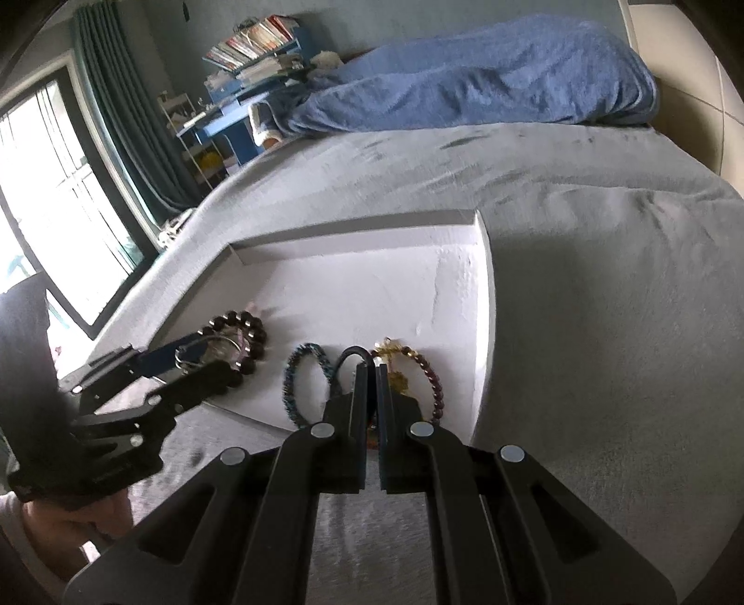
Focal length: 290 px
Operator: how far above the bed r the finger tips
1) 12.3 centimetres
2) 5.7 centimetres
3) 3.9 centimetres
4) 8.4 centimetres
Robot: 3) 3.9 centimetres
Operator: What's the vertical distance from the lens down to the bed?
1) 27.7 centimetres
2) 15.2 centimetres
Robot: 2) 15.2 centimetres
